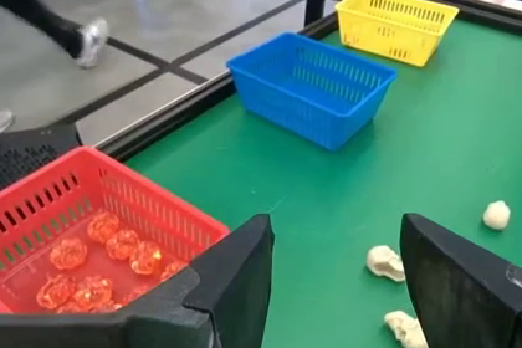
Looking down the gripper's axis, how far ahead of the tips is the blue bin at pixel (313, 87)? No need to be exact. 41 cm
